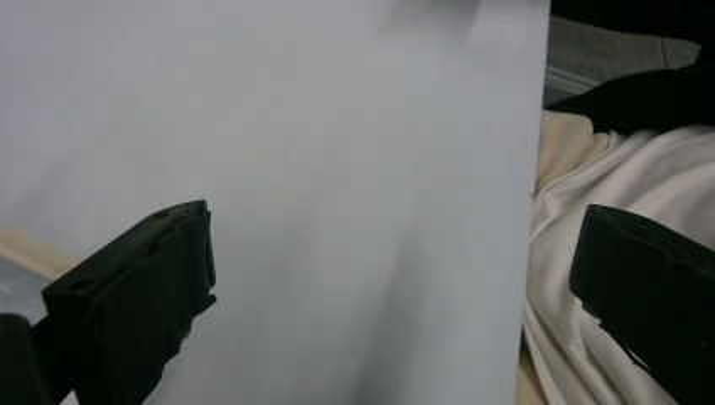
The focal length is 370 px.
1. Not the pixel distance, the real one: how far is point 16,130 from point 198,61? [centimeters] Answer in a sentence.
It's about 11.1 centimeters.
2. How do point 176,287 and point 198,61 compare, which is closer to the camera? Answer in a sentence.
Point 176,287 sits closer.
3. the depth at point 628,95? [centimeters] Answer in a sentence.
That's 33.9 centimeters.
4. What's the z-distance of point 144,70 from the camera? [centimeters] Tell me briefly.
24.2 centimeters or so.
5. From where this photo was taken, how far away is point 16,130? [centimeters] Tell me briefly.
Somewhere near 20.8 centimeters.
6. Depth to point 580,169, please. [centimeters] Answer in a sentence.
The camera is 29.7 centimeters from point 580,169.
